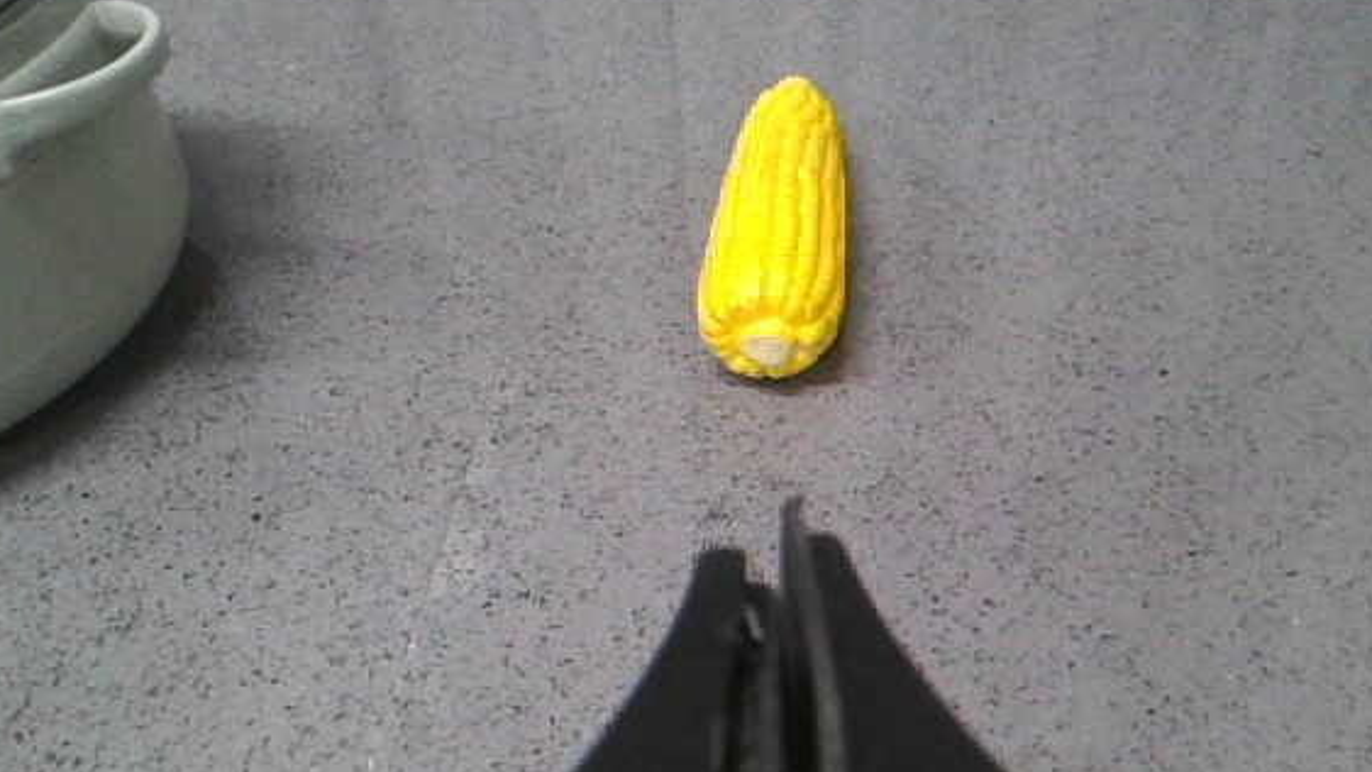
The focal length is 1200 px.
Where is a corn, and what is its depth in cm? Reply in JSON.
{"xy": [772, 279], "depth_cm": 40.4}
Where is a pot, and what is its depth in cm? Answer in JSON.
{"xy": [84, 182], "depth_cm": 38.2}
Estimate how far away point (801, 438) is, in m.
0.404
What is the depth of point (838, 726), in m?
0.081
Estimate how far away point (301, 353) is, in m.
0.442
